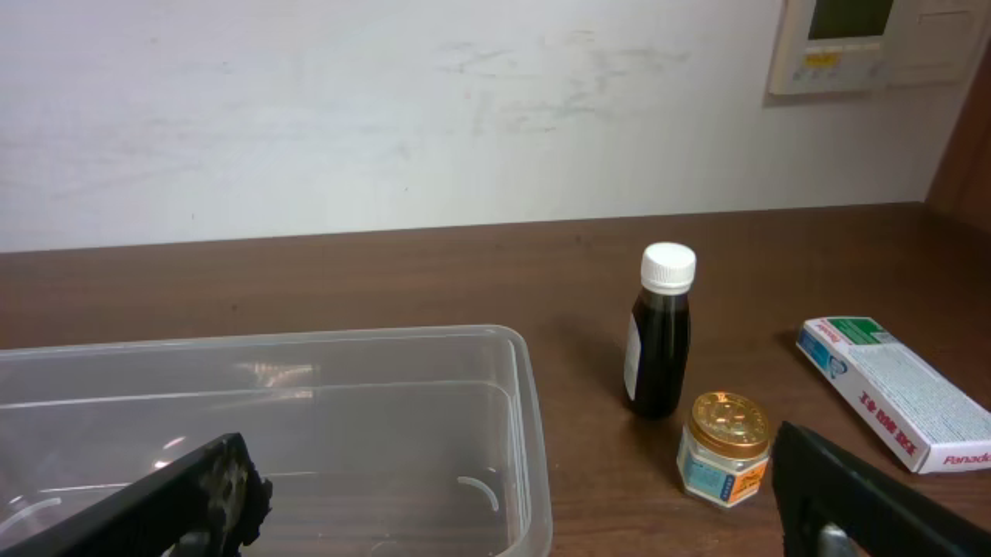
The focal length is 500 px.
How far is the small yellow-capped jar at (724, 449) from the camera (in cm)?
27.3
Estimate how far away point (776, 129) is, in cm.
57.6
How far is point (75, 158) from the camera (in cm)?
58.6
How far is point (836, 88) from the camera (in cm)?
54.6
